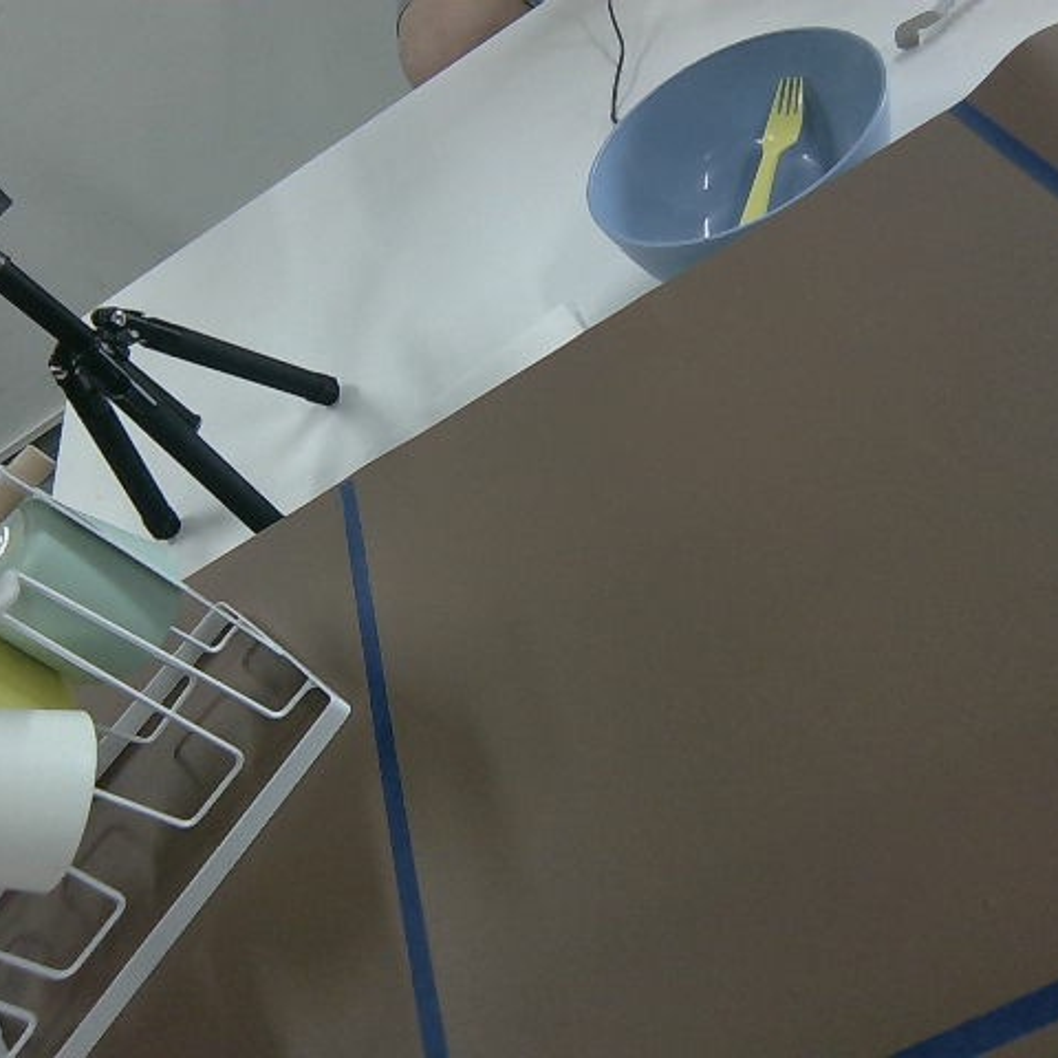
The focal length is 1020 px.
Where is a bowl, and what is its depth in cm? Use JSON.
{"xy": [671, 175], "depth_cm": 69.2}
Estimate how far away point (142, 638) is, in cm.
46.5
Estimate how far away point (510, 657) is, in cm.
47.3
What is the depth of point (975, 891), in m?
0.329
